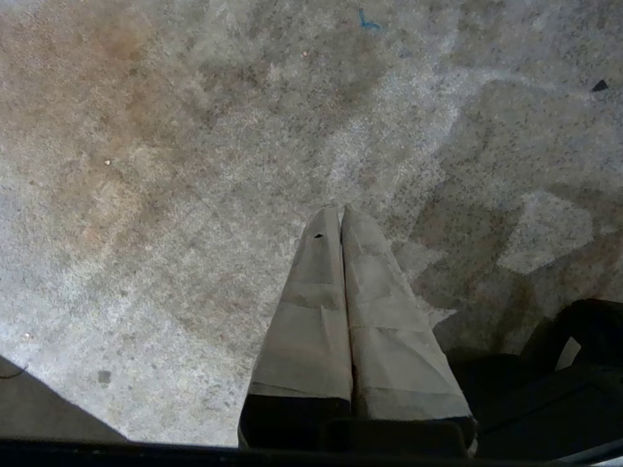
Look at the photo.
Give me the depth of the spot at (115,161). -> About 46.0 cm.
I want the one farther from the camera, the spot at (590,86) or the spot at (70,239). -> The spot at (70,239).
Camera distance of the spot at (87,68)? -> About 42.9 cm.
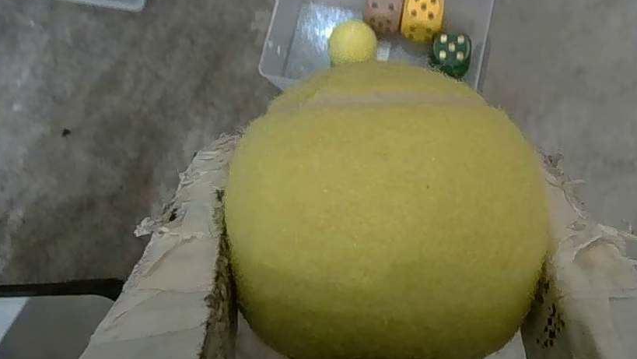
Give me the depth of the spot at (636,29). -> About 66.0 cm.
I want the one farther from the camera, the spot at (47,288) or the spot at (73,123). -> The spot at (73,123).
Camera distance of the spot at (621,1)? -> About 66.8 cm.
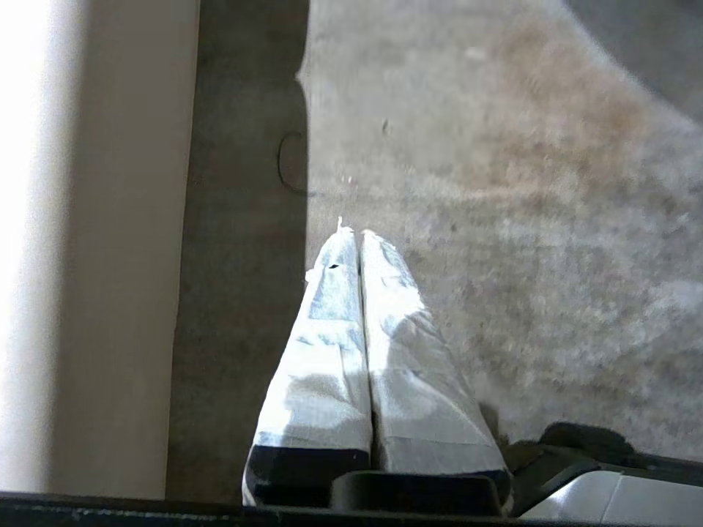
Give me the depth of the spot at (513,379). -> About 63.9 cm.
I want the one farther from the camera, the spot at (539,482) or the spot at (326,80). -> The spot at (326,80).
Camera distance of the spot at (462,221)? -> About 65.8 cm.
